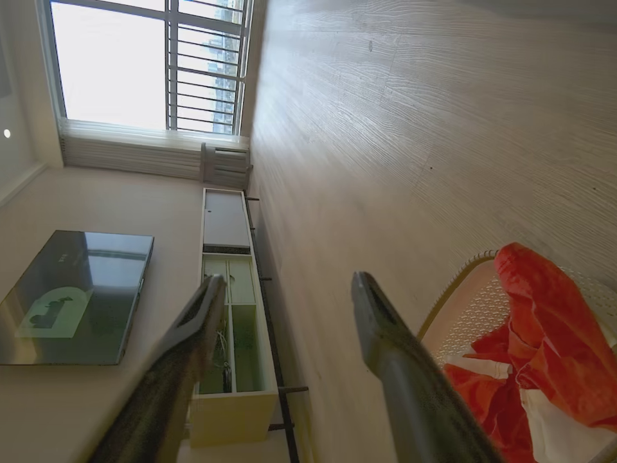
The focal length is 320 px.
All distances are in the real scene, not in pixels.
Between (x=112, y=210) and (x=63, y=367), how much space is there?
161.0 cm

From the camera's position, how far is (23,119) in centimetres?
306.3

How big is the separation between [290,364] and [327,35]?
1.66 m

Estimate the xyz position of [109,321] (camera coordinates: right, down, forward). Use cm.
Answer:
(-110.9, 50.6, 168.0)

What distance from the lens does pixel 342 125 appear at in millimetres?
1213

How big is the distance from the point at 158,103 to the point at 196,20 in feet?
3.18

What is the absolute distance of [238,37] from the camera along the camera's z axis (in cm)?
333.5

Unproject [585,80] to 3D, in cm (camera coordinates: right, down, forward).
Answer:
(37.1, -20.3, 43.7)

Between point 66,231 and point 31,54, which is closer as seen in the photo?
point 66,231

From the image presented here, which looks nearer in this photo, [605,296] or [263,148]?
[605,296]

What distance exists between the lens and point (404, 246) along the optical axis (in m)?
0.82

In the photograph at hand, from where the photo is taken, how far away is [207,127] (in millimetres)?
3698

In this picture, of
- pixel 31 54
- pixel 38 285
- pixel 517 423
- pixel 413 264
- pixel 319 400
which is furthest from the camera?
pixel 31 54

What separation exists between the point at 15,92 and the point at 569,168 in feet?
14.42

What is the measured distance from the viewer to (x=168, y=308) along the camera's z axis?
1.93 meters

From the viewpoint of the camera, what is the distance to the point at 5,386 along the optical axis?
53.31 inches

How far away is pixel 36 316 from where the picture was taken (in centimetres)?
160.1
